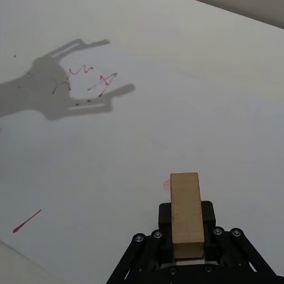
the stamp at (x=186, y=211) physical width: 1.8 cm.
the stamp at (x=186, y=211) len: 5.1 cm.
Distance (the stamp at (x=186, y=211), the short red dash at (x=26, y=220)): 11.3 cm.
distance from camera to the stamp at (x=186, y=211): 15.3 cm.
